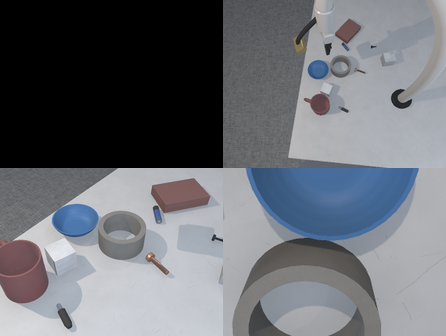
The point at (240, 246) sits 11 inches from the camera.
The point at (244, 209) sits 10 inches from the camera.
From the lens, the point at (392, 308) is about 12 inches away.
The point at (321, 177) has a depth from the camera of 10 inches.
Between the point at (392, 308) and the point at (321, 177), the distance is 5 inches.
